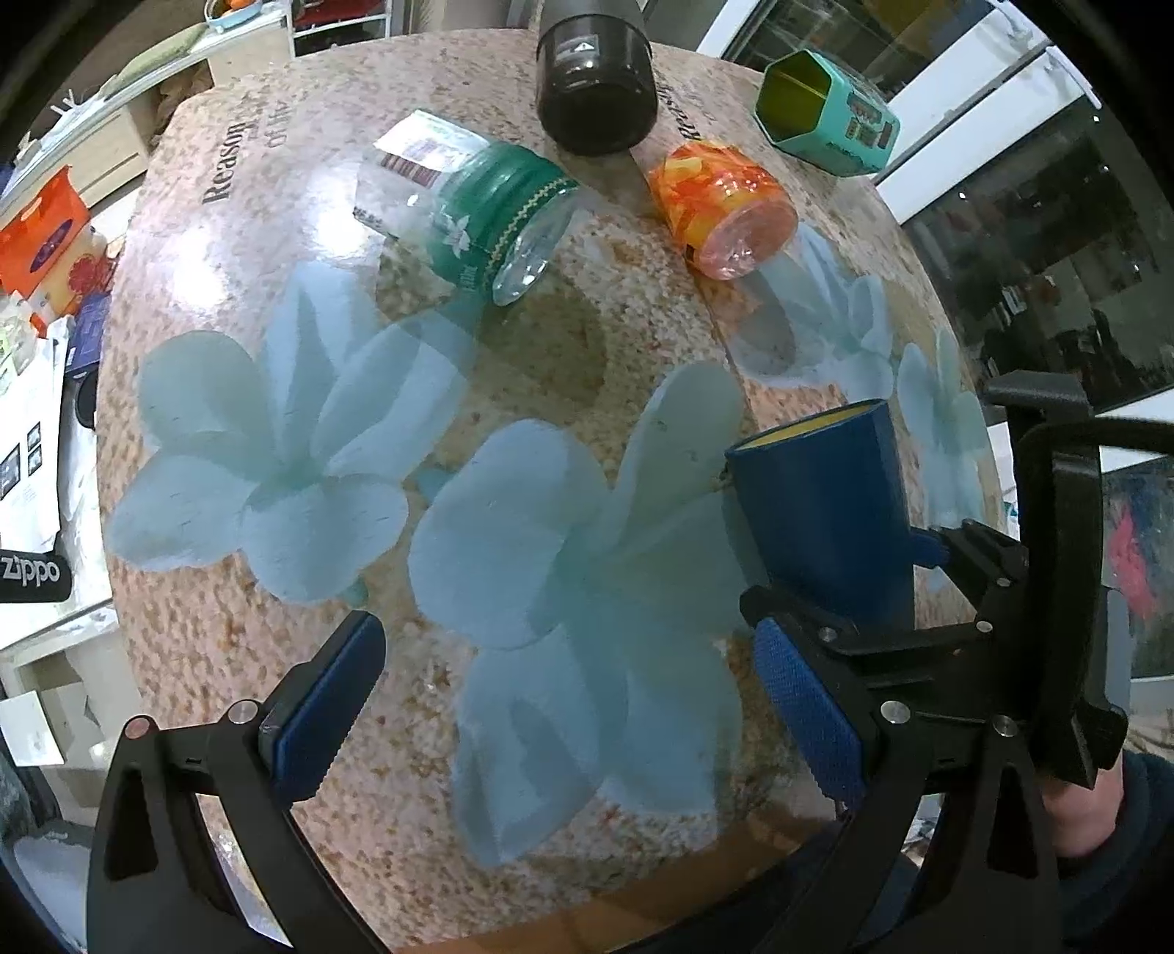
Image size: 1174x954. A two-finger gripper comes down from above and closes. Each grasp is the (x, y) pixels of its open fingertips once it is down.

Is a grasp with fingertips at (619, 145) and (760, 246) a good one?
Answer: No

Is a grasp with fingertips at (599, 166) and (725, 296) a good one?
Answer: No

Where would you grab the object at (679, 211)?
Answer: [[652, 157], [788, 263]]

